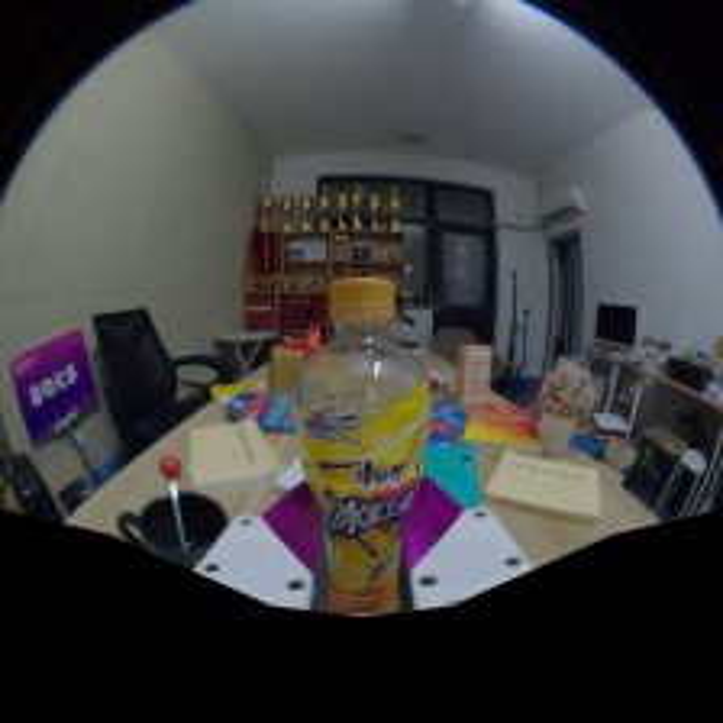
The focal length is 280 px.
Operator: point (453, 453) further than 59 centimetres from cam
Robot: no
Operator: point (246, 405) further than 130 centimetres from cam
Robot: no
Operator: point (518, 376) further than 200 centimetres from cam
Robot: yes
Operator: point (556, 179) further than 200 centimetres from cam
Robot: yes
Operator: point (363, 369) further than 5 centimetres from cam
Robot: yes
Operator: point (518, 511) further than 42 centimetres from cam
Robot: no
